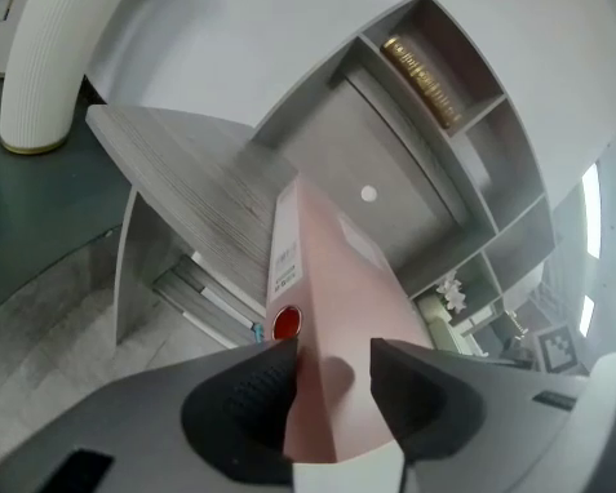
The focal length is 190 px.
**Report the depth value at the surface at (181, 355).**
64.8 cm

**Which is at a greater distance from the camera, the surface at (305, 102) or the surface at (465, 127)?**
the surface at (305, 102)

**If I'm looking through this camera, how far away is the surface at (309, 152)?**
52.6 cm

**Compute the depth of the surface at (381, 229) in camera coordinates.**
59.5 cm

**which one closer to camera, the surface at (169, 314) or the surface at (247, 216)?**
the surface at (247, 216)

**Estimate, in the real 3D scene, the distance from the surface at (169, 314) to the surface at (309, 152).**
78.2 cm

**Determine the distance from the surface at (247, 216) to the surface at (465, 127).**
48.7 cm

